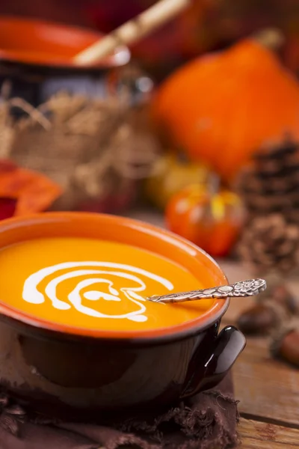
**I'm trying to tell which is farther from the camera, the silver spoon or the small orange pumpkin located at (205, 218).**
Of the pair the silver spoon and the small orange pumpkin located at (205, 218), the one farther out is the small orange pumpkin.

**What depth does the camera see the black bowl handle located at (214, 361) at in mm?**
Looking through the camera, the black bowl handle located at (214, 361) is about 565mm away.

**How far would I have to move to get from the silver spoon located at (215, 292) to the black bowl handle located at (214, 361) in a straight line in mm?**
The silver spoon located at (215, 292) and the black bowl handle located at (214, 361) sit about 38mm from each other.

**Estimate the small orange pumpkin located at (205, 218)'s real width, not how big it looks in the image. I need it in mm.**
The small orange pumpkin located at (205, 218) is roughly 64mm across.

